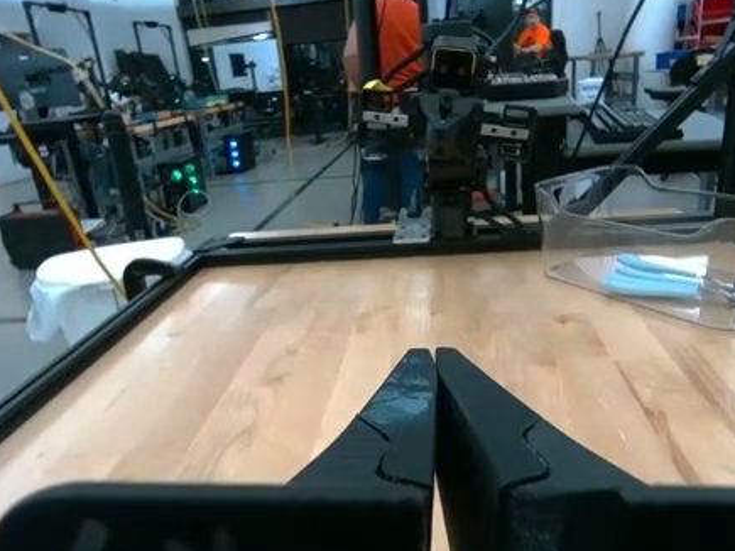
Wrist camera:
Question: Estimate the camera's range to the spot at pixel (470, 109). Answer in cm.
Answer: 54.6 centimeters

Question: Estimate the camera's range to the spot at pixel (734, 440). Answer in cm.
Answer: 34.7 centimeters

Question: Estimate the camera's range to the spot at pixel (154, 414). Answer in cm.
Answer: 45.4 centimeters

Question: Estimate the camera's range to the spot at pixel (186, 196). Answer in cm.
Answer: 411.4 centimeters

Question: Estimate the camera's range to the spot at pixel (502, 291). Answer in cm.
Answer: 61.6 centimeters

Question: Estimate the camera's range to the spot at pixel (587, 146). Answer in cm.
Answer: 114.9 centimeters

